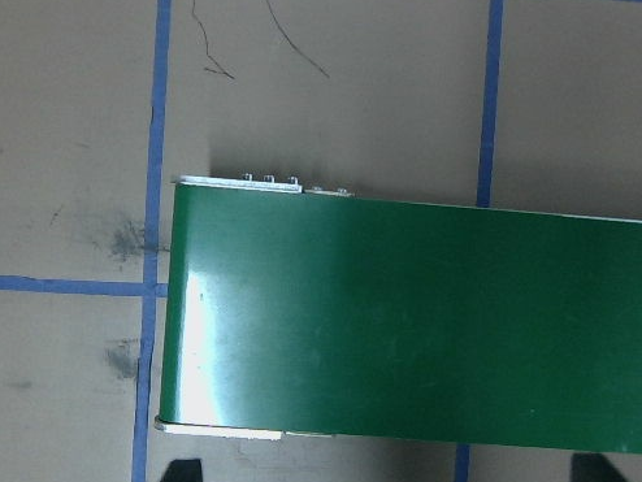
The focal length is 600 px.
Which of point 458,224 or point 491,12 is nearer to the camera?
point 458,224

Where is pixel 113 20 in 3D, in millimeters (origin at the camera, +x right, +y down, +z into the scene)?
(-150, -161, 443)

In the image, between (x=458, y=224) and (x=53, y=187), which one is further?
(x=53, y=187)

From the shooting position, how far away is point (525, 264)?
376 millimetres

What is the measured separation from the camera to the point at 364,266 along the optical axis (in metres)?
0.377

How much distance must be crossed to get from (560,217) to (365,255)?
4.94 inches

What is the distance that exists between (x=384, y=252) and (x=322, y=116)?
0.125 meters

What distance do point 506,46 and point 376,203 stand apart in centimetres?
17.1

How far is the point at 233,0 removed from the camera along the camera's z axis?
1.450 ft

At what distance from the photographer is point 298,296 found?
37.8 centimetres

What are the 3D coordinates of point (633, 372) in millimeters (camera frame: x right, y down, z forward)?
(200, 84, 377)

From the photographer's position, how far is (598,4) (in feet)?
1.445

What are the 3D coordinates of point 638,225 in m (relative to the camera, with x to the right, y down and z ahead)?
(0.202, -0.010, 0.375)

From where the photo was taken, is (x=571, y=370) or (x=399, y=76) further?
(x=399, y=76)

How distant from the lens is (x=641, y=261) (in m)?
0.376

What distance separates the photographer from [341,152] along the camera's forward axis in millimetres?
444

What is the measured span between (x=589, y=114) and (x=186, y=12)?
1.004ft

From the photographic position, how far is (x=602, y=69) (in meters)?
0.442

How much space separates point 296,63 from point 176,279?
0.600 ft

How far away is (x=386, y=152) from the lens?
17.47 inches

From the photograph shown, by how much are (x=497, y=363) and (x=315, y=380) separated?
116mm
